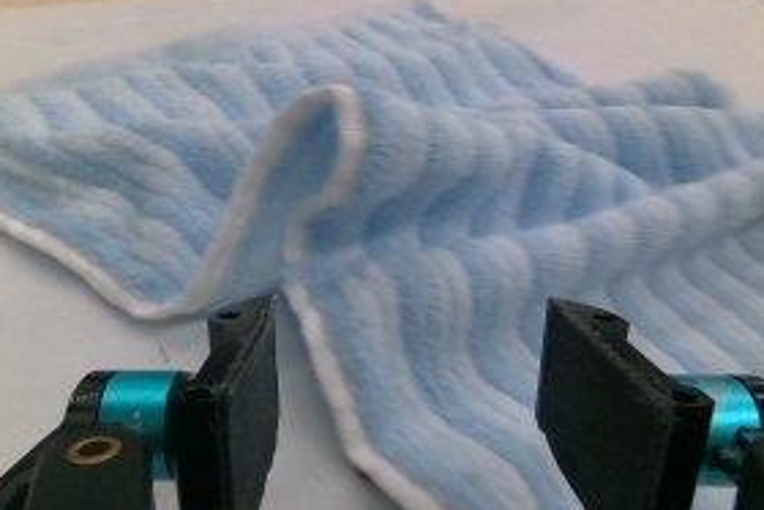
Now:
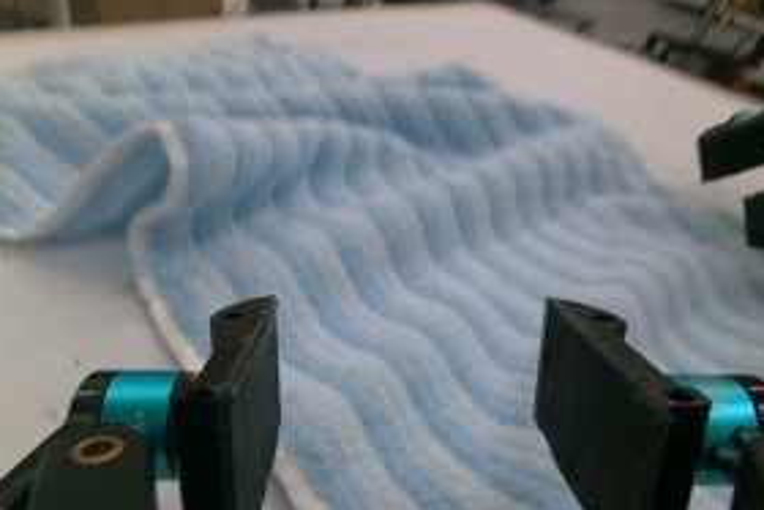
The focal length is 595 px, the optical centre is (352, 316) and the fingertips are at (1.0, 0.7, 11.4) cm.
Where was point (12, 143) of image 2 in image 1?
[171, 188]
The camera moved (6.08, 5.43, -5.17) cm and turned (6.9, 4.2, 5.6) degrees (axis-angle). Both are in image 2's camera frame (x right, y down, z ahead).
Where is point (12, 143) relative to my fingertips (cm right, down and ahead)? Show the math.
Match in image 1: (171, 188)
Lens distortion: small
With the camera's turn undone = (171, 188) rotated by (-6.9, -4.2, -5.6) degrees = (117, 279)
Parallax in y = 279 - 143 = 136 px
Pixels from centre = 279 - 316 = -37 px
Depth = (focal length * move down - pixels from centre * move ahead) / parallax = (595 * 5.43 - (-37) * (-5.17)) / 136 = (3230.85 - 191.29) / 136 = 3039.56 / 136 = 22.3 cm
Right of the camera = (x - centre x) * depth / focal length = (12 - 352) * 22.3 / 595 = -12.7 cm
Down from the camera = (y - centre y) * depth / focal length = (143 - 316) * 22.3 / 595 = -6.5 cm
From the fingertips = (right, down, depth) - fingertips = (-12.7, -6.5, 22.3) - (1.0, 0.7, 11.4) = (-13.7, -7.2, 10.9) cm
Would the fingertips close on that exact spot? no
